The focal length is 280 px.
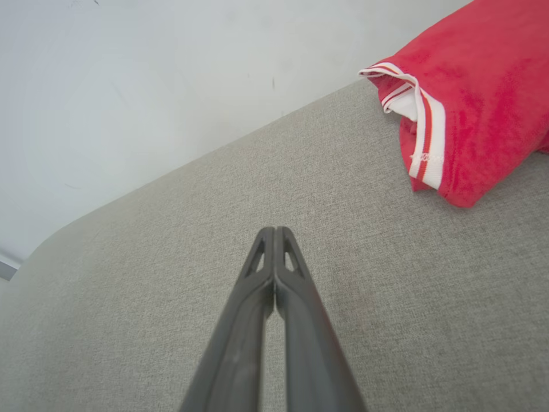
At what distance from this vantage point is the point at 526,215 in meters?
0.14

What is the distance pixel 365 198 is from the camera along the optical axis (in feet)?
0.65

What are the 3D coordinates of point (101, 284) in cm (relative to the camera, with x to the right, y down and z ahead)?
(-18.2, 8.3, 29.9)

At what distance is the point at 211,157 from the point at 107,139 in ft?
1.10

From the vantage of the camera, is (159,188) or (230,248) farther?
(159,188)

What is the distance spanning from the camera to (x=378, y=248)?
170 mm

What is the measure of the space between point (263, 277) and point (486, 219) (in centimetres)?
14.0

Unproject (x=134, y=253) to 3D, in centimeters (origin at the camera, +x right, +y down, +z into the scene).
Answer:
(-15.0, 5.1, 30.6)

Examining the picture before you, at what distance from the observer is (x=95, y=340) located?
248mm

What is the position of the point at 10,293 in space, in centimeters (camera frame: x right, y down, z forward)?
(-45.1, 14.9, 47.7)

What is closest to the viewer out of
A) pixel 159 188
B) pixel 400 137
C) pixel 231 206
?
pixel 400 137

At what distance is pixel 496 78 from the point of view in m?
0.14

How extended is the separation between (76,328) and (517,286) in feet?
1.14

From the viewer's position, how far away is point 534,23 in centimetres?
15.3

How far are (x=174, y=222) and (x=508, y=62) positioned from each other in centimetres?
30.0

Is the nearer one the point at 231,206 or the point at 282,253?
the point at 282,253

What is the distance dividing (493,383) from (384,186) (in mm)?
124

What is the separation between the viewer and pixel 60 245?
483 millimetres

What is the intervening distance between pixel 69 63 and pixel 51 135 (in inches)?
7.34

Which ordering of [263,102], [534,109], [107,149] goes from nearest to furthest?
[534,109]
[263,102]
[107,149]

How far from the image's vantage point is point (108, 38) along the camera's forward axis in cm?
46.1

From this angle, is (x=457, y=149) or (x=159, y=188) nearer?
(x=457, y=149)

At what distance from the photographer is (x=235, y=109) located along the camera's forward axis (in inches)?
21.18
